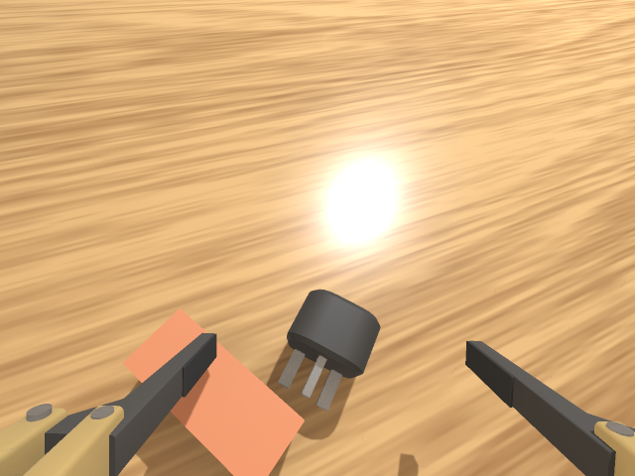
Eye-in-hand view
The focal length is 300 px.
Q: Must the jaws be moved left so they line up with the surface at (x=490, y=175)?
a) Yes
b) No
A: b) No
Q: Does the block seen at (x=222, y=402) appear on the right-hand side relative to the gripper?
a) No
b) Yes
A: a) No
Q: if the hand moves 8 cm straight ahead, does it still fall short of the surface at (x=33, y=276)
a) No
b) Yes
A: a) No
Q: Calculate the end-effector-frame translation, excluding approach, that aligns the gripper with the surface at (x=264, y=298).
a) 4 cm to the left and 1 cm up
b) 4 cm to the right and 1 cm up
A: a) 4 cm to the left and 1 cm up
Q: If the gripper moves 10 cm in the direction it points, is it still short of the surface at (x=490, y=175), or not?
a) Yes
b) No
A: a) Yes
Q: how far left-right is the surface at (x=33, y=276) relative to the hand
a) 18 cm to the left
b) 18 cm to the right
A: a) 18 cm to the left
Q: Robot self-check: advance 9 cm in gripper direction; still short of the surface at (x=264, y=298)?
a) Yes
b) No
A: b) No
